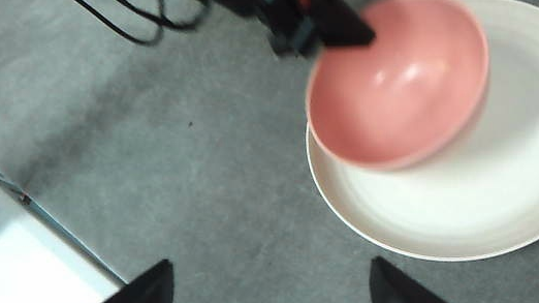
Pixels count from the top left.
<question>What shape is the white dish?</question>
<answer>Round</answer>
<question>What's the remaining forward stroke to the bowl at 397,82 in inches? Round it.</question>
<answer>About 9 inches.</answer>
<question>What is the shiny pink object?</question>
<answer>A bowl</answer>
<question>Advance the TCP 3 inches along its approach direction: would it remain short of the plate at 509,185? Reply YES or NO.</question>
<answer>YES.</answer>
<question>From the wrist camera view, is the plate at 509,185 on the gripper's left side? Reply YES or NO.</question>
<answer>NO.</answer>
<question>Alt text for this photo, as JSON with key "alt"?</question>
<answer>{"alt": "A robot gripper holds a pink bowl over a white plate on a grey surface."}</answer>
